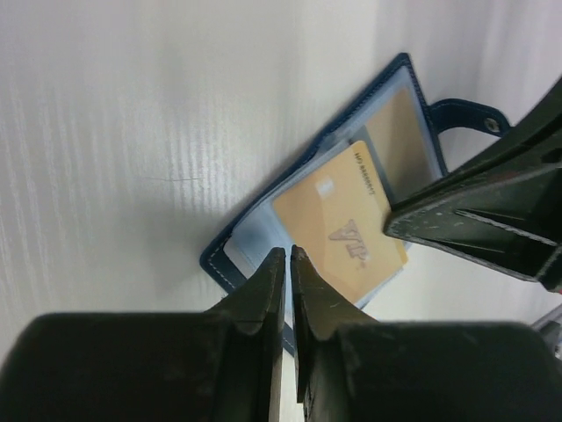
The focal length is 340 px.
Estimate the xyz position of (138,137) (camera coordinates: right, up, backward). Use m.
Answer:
(-0.053, 0.027, -0.123)

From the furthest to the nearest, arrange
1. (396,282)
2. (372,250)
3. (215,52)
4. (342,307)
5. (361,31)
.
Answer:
(396,282) > (372,250) > (361,31) > (215,52) > (342,307)

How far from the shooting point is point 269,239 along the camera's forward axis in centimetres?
15.7

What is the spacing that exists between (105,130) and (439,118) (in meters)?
0.192

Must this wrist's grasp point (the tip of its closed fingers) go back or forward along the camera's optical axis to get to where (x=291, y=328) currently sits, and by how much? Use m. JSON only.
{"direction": "forward", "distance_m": 0.031}

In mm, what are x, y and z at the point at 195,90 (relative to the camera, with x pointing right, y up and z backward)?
(-34, 46, -131)

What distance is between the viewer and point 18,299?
11.3cm

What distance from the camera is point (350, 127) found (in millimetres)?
172

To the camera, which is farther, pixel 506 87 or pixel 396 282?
pixel 506 87

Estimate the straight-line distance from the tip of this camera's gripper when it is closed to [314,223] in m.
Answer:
0.027

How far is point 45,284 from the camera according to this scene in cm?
11.6

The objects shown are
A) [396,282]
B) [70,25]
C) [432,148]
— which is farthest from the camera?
[396,282]

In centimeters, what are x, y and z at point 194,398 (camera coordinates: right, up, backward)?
(-0.8, -1.7, -3.0)

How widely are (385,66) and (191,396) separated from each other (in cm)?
19.2

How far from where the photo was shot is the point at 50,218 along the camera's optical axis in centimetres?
11.3

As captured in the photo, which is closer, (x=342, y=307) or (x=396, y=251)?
(x=342, y=307)

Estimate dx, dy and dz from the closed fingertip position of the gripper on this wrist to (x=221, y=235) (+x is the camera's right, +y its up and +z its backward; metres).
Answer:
(-0.029, 0.009, -0.001)

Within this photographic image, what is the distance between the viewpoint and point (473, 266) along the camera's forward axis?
0.301 m

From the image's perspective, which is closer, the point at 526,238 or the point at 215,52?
the point at 215,52

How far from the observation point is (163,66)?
122 mm

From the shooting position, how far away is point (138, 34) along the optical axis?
116mm

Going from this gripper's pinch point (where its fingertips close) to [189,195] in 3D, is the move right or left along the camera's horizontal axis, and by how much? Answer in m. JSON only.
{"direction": "left", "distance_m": 0.040}

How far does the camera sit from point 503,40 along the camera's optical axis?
0.810ft

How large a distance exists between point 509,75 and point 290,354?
0.262m

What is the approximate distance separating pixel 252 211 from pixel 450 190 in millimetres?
100

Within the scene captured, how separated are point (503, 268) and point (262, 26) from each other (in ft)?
0.549

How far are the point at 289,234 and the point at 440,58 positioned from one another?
14.9 cm
